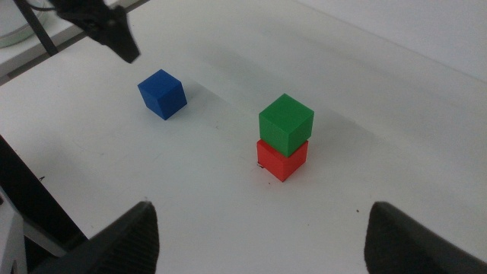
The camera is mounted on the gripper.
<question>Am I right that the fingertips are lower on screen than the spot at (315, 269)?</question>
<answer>no</answer>
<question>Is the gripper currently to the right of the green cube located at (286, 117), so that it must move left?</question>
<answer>no</answer>
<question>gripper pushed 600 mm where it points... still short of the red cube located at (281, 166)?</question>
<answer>no</answer>
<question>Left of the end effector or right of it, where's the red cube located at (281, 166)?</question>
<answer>right</answer>
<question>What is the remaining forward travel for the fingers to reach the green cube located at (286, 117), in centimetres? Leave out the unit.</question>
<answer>30</answer>
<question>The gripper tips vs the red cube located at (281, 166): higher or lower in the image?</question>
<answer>lower</answer>
